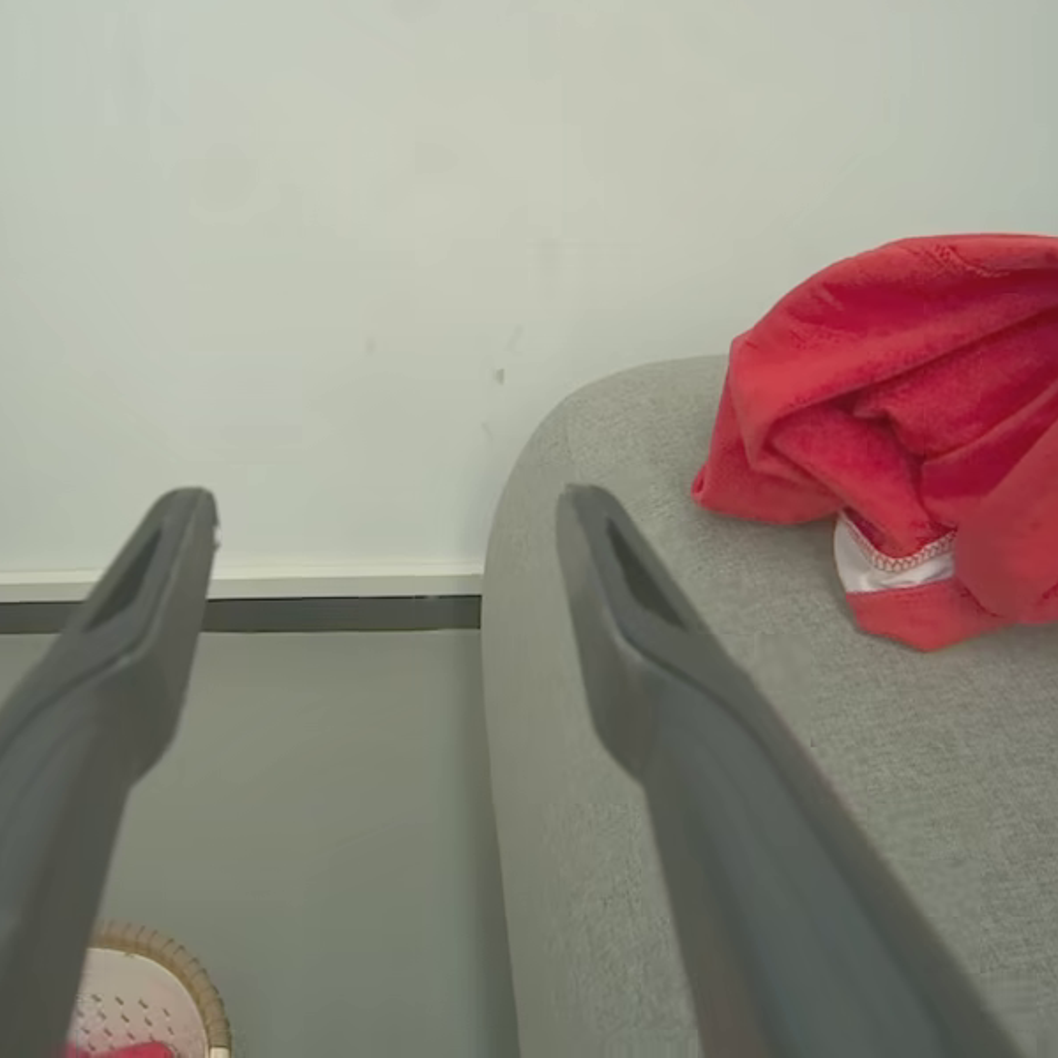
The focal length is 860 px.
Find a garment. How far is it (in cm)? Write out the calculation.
Pixel: (984, 407)
Endpoints: (985, 236), (1047, 620)
Apparent size = √((1047 - 985)² + (620 - 236)²) = 389 px
Real size ≈ 11.4 cm
Depth = focal length · real size / apparent size = 860 · 11.4 / 389 = 25.2 cm
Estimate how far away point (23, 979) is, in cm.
6.2
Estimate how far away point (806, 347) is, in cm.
28.5
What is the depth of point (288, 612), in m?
0.755
